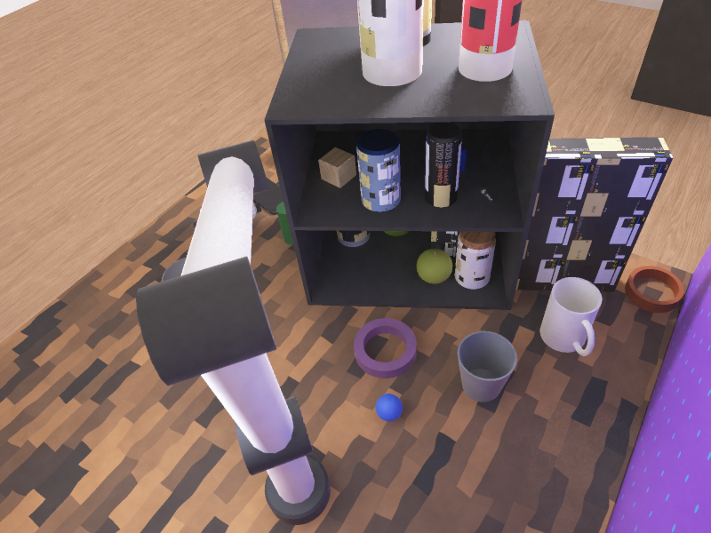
Any idea how far the mug at (567,323) is from point (569,330)?
=> That's roughly 16 millimeters.
Where along the depth axis is the can at (379,170), counting from the camera?
=> It's roughly 815 millimeters from the lens.
I'm wondering how far the can at (379,170) is from the box at (591,209).
=> Just about 346 millimeters.
Distance from camera to the mug at (567,323): does it exceed 470 millimeters? Answer yes or no.
=> Yes.
Give the depth of the box at (591,209) relative to the camera.
=> The box at (591,209) sits about 854 millimeters away.
The cube at (338,167) is how far from the camera?
=> Its depth is about 902 millimeters.
